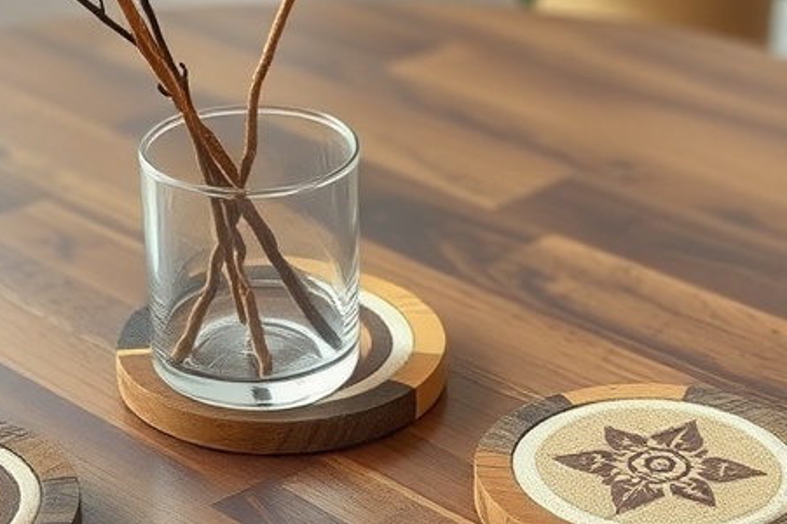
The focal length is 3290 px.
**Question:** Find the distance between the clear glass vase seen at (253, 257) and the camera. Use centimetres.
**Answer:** approx. 101.8 centimetres

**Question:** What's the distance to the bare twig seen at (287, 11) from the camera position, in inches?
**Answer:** approx. 39.6 inches

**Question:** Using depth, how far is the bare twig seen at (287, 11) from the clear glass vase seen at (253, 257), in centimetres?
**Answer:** approx. 7.7 centimetres

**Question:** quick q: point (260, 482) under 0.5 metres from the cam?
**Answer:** no

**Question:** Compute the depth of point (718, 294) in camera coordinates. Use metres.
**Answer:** approx. 1.105 metres

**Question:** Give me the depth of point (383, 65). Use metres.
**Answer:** approx. 1.323 metres

